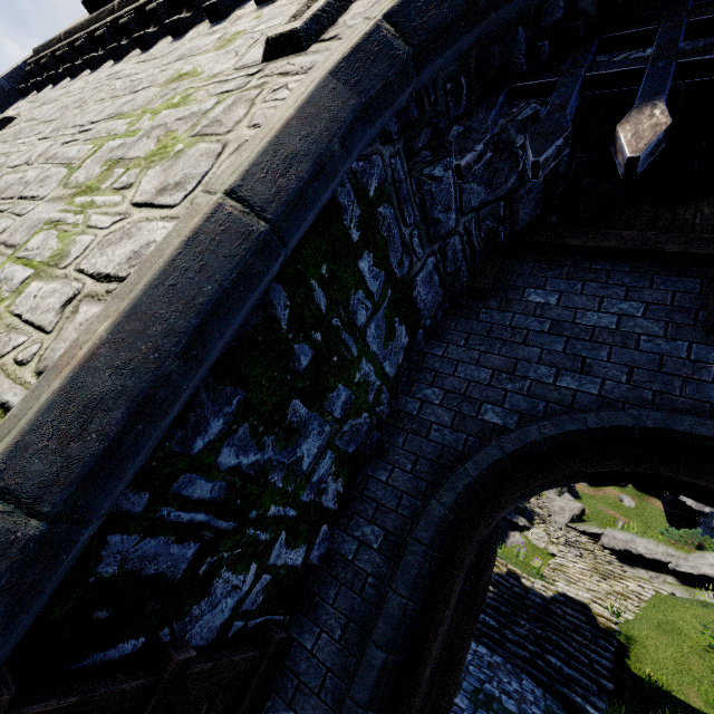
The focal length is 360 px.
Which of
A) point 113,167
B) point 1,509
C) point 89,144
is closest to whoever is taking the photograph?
point 1,509

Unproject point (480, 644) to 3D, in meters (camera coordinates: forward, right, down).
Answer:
(8.70, 3.00, 7.00)

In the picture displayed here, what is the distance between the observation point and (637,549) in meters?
17.8

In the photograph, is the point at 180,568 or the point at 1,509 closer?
the point at 1,509

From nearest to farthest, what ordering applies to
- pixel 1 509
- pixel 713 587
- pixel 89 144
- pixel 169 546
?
pixel 1 509 < pixel 169 546 < pixel 89 144 < pixel 713 587

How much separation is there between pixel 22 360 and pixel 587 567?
2066 centimetres

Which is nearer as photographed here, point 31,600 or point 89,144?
point 31,600

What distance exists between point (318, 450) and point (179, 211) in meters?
1.90

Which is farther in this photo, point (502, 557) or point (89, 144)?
point (502, 557)

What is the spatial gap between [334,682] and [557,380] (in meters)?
3.16

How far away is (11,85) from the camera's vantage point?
9.41 metres

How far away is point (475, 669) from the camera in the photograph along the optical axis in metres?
7.27

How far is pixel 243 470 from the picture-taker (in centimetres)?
216

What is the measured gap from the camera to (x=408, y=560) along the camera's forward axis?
280cm

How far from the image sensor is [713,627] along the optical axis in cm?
1123

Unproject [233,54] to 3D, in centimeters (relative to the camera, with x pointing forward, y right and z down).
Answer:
(373, -129, -316)

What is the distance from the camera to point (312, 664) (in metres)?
2.90

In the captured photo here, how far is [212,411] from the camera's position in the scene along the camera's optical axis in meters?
1.87

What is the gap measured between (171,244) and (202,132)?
1.88 meters

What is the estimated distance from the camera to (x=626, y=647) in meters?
10.5

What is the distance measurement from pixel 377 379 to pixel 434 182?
5.86 feet

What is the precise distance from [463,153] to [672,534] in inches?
918

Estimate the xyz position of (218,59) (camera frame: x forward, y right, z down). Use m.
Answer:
(3.84, -1.50, -3.20)
